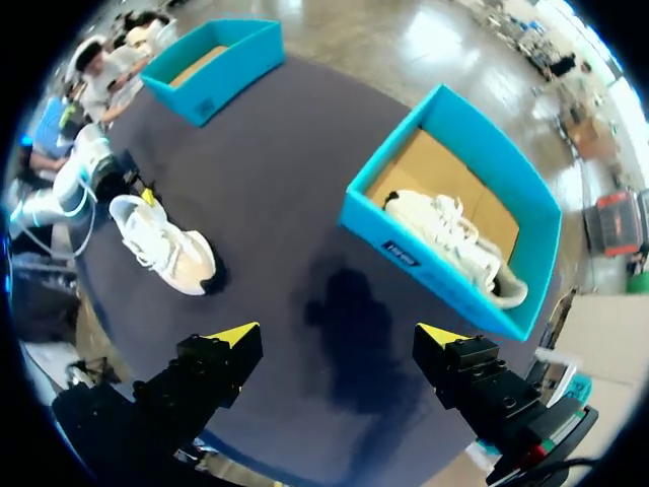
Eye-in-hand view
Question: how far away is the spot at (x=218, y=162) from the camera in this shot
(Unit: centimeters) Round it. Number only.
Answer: 36

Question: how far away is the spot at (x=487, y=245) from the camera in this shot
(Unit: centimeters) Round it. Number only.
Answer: 27

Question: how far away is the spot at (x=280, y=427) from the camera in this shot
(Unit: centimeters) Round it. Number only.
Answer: 31

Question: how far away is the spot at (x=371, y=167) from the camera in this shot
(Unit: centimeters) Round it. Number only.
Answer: 23

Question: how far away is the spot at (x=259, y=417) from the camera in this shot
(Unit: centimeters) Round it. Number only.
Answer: 31

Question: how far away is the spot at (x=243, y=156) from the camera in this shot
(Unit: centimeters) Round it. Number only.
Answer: 37

